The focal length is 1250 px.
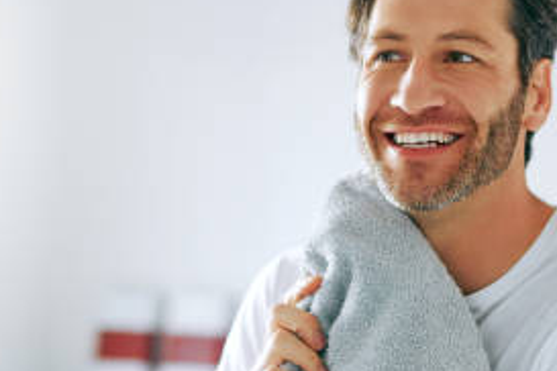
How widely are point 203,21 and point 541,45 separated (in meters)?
1.49

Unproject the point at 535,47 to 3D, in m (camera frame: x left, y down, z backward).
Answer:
(-0.26, -0.14, -1.27)

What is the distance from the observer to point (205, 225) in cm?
267

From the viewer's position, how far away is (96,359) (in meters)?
2.68

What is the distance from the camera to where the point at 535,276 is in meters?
1.20

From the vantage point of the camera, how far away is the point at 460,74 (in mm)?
1212

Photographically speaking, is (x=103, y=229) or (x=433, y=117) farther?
(x=103, y=229)

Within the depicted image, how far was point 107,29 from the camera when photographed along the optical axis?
2.82m

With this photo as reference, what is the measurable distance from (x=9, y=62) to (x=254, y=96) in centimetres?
57

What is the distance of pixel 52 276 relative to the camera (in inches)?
113

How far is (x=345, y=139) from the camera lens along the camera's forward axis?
246 centimetres

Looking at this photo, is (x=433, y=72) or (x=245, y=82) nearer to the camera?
(x=433, y=72)

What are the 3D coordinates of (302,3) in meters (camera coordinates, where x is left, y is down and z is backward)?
(-0.05, -0.37, -2.55)

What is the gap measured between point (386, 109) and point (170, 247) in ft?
5.05

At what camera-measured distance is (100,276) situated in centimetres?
282

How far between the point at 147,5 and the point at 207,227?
0.52 meters

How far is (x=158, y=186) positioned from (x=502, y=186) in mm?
1578

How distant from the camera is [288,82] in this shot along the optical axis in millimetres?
2560

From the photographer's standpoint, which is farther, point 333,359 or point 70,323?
point 70,323

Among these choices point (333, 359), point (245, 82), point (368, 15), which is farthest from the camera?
point (245, 82)

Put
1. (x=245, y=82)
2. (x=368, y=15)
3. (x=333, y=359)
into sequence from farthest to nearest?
(x=245, y=82)
(x=368, y=15)
(x=333, y=359)

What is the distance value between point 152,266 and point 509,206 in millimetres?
1591

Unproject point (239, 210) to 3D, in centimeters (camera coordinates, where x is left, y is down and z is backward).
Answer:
(8, 5, -262)
